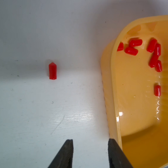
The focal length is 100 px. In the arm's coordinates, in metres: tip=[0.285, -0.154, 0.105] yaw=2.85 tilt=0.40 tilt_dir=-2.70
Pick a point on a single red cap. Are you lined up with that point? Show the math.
Single red cap: at (52, 71)
Going straight down, the gripper lands at: (75, 106)
Offset right in the image ~ -0.035 m
Offset up in the image ~ 0.061 m
Image right, in the arm's axes = (cos(yaw), sin(yaw)) = (cos(2.85), sin(2.85)) = (-0.958, 0.287)
Image up, in the arm's axes = (-sin(yaw), cos(yaw)) = (-0.287, -0.958)
Move = offset right * image right + offset up * image up = -0.035 * (-0.958, 0.287) + 0.061 * (-0.287, -0.958) = (0.016, -0.068) m
New position = tip + move = (0.285, -0.154) + (0.016, -0.068) = (0.301, -0.222) m
Length of the move = sqrt(0.016**2 + (-0.068)**2) = 0.070 m
Lined up (within 0.02 m)? 0.070 >= 0.02, so no
